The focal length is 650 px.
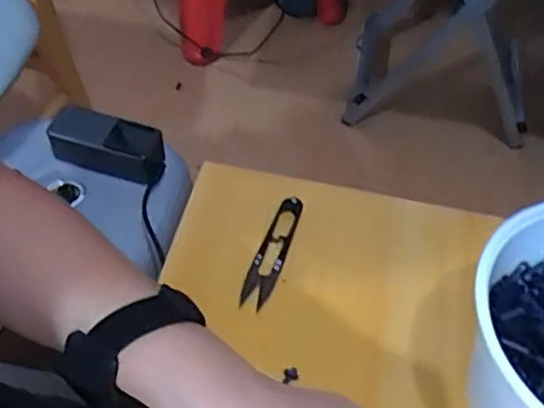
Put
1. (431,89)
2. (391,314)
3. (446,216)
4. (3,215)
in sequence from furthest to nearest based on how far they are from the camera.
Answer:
(431,89), (446,216), (391,314), (3,215)

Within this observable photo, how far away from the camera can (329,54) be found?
1364mm

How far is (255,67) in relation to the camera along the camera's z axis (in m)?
1.316

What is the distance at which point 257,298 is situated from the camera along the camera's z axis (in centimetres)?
47.1

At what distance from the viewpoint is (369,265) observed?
0.496m

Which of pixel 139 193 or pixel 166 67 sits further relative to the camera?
pixel 166 67

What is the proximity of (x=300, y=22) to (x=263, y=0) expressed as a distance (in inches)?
4.82

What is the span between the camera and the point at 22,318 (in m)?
0.367

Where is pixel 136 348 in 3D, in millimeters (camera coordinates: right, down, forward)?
(-68, 73, 332)

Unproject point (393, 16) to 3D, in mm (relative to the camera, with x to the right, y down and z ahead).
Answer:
(283, -436, 1500)

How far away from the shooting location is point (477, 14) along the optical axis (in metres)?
1.036

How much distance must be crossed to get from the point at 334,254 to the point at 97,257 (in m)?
0.196

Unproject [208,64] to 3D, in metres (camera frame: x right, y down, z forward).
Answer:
(-0.126, -0.282, 1.316)

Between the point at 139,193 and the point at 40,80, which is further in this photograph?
the point at 40,80

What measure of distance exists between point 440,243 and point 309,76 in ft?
2.840

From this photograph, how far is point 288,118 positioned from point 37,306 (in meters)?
0.965

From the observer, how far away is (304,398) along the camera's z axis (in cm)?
33.8

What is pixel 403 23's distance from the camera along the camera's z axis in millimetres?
1480

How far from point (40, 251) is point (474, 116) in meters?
1.297

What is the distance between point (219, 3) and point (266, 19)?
0.106 metres

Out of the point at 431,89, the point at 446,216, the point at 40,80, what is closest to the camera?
the point at 446,216

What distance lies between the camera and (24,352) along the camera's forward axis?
89.5 centimetres

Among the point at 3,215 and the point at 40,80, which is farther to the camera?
the point at 40,80
